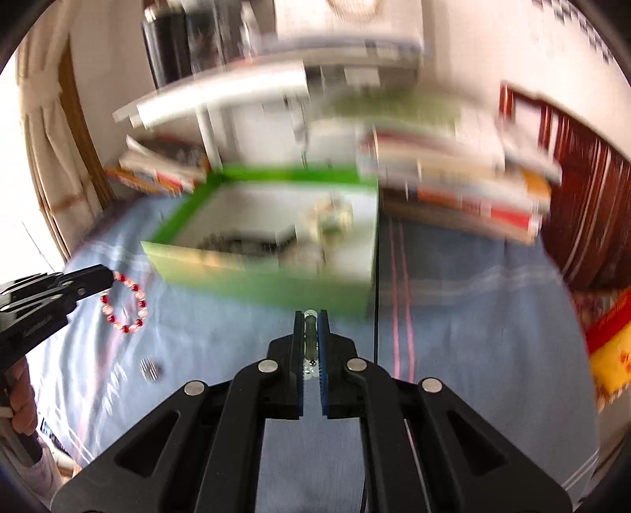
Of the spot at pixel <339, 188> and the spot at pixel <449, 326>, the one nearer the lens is the spot at pixel <449, 326>.
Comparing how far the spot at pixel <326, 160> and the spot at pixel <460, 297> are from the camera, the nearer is the spot at pixel <460, 297>.
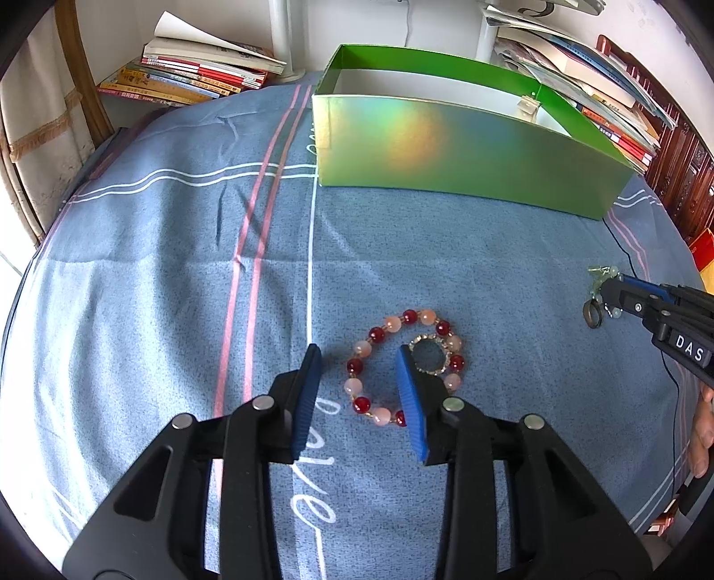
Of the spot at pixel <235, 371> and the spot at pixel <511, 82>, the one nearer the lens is the spot at pixel <235, 371>.
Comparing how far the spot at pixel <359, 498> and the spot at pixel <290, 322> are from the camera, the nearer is the spot at pixel <359, 498>.
